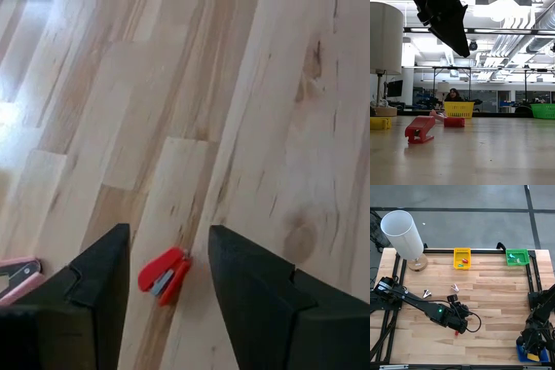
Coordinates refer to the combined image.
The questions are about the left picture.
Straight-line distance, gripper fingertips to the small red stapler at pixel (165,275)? 12.0 centimeters, roughly.
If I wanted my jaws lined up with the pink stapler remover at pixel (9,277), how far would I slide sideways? 11.8 centimeters to the left to line up with the pink stapler remover at pixel (9,277).
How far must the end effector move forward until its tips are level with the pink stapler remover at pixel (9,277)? Roughly 13.4 centimeters ahead of the tips.
